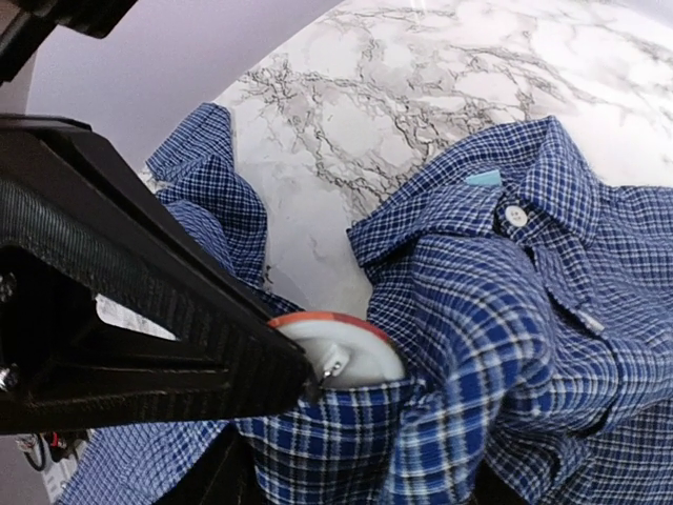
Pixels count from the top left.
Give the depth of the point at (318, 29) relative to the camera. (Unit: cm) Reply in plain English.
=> Maybe 39.3 centimetres.
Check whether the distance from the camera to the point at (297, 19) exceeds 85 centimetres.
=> no
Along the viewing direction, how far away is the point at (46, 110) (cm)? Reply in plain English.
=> Somewhere near 32.7 centimetres.
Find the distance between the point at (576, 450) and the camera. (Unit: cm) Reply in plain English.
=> Depth: 11.6 centimetres.
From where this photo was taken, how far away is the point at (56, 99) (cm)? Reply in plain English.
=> About 32.9 centimetres.
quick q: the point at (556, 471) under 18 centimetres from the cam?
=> yes
